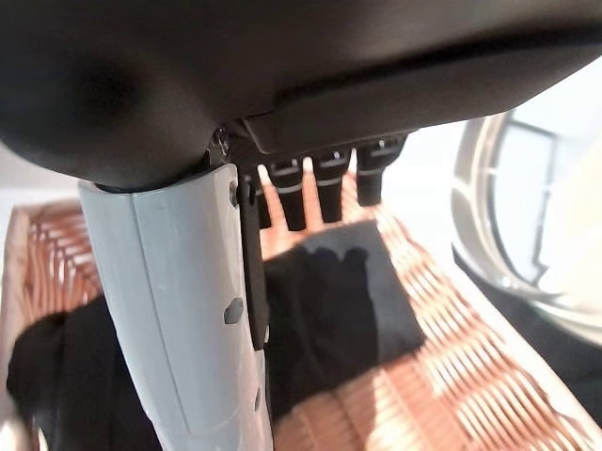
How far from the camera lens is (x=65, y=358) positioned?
190mm

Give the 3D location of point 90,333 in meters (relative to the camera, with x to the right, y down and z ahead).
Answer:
(-0.149, 0.081, 0.203)

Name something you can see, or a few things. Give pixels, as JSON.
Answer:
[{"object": "black garment", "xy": [329, 309]}]

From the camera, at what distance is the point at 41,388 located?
0.586 feet

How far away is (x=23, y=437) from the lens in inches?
6.58

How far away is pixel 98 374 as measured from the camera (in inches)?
7.82

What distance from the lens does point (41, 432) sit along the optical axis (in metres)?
0.176

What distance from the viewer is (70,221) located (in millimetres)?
210

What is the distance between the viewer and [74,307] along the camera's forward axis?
20.1cm

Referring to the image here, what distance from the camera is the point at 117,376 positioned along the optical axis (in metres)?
0.204

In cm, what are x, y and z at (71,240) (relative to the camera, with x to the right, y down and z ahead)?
(-16.7, 1.4, 20.8)

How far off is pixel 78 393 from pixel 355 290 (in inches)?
8.55
